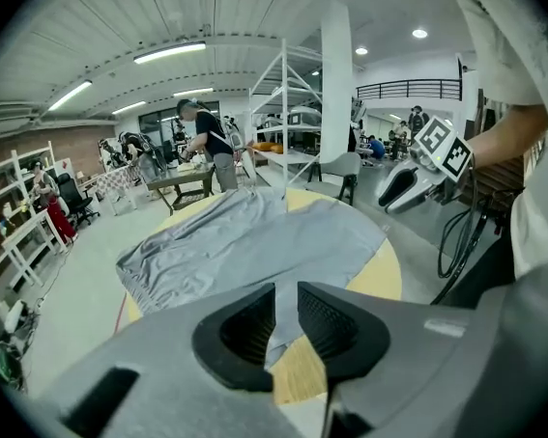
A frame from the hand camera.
Work out how far the pants at x=259, y=240 is from the camera's viewpoint. (in millimetres) 306 mm
Give the depth of pixel x=334, y=264 relative to the camera. (in millimetres) 241 mm
What's the z-distance of pixel x=325, y=158 from the camera in millimetres? 1574 mm
Using depth, how far is pixel x=293, y=270 from the pants at x=259, y=240 in millimetres? 102 mm
